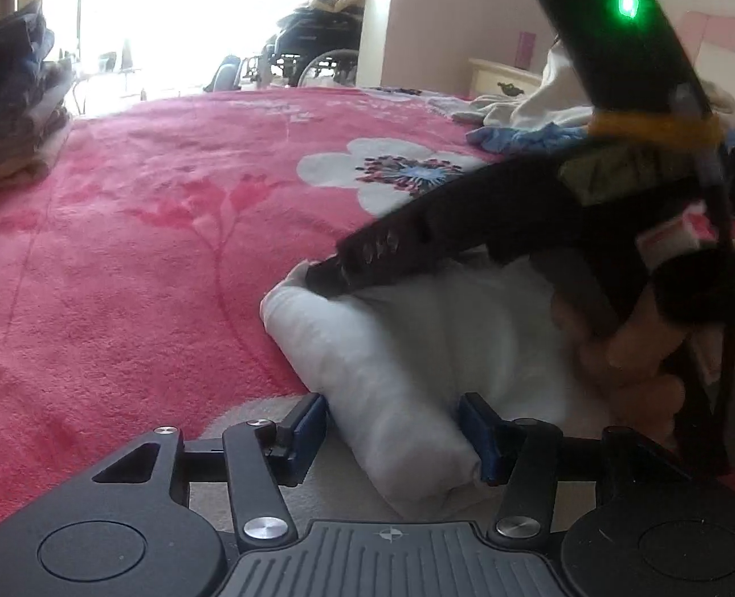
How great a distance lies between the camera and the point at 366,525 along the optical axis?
62 millimetres

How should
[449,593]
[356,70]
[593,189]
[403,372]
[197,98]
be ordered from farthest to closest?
[356,70] > [197,98] > [403,372] > [593,189] > [449,593]

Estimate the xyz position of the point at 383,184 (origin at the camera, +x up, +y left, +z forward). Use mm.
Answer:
(100, -13, 364)

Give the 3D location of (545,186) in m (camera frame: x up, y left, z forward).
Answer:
(0.030, -0.047, 0.103)

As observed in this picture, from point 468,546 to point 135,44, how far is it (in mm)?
2248

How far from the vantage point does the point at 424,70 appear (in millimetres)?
1638

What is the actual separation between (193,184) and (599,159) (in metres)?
0.33

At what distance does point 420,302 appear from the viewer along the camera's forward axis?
6.04 inches

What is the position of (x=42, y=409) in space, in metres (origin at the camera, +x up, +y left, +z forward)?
(-0.046, 0.139, 0.136)

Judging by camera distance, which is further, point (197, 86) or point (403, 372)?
point (197, 86)

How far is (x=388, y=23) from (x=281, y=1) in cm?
140.5

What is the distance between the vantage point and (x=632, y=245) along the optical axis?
0.377 feet

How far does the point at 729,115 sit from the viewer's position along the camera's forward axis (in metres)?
0.41

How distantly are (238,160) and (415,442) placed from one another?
366mm

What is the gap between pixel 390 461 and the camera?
116mm

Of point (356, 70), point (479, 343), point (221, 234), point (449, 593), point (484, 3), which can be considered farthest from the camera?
point (356, 70)

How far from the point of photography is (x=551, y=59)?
597mm

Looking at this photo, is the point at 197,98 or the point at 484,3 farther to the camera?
the point at 484,3

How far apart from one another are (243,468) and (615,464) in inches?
3.02

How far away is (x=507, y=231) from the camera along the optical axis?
0.11m

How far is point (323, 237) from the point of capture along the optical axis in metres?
0.28

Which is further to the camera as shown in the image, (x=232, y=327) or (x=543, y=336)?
(x=232, y=327)

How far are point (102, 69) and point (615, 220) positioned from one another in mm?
2155
